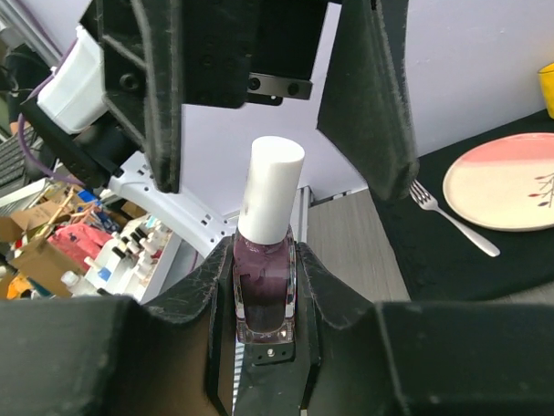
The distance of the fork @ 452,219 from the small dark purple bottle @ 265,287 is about 0.511 m.
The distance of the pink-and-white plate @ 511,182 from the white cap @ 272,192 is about 0.562 m.
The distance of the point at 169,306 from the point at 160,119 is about 0.051 m.
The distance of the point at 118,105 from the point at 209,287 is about 0.090 m.
